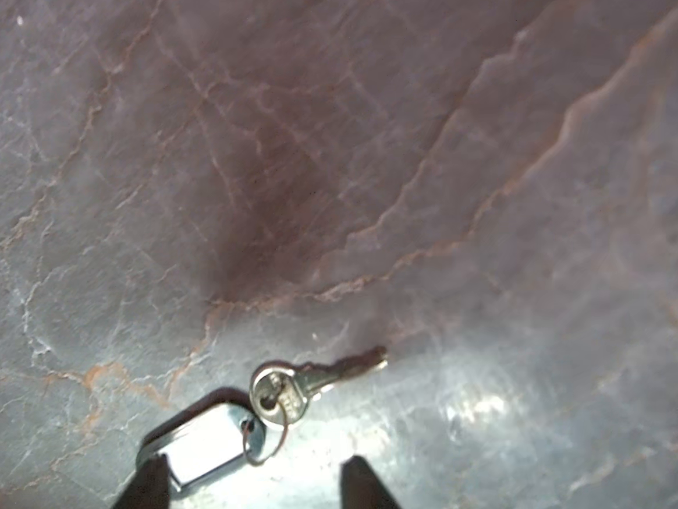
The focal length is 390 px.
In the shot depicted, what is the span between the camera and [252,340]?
11.4cm

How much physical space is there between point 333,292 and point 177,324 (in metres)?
0.048

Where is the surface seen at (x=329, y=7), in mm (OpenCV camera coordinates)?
(-3, -56, 98)

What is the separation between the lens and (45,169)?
10.0cm

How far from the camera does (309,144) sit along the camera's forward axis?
10.4 cm

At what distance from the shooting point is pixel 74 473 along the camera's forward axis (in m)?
0.121

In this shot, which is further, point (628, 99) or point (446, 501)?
point (446, 501)

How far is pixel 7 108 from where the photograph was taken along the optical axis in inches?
3.78

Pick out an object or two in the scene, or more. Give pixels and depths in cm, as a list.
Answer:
- black-tagged key (266, 401): 11.8 cm
- tag (204, 455): 11.9 cm

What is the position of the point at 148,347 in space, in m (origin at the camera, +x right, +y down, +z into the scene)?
(-0.060, 0.027, 0.113)

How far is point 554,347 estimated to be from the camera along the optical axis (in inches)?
4.71

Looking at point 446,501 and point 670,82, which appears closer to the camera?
point 670,82

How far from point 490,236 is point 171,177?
0.086 meters

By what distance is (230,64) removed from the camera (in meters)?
0.099

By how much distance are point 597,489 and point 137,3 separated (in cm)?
17.7

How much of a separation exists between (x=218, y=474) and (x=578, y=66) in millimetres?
143

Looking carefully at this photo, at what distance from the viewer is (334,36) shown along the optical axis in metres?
0.100
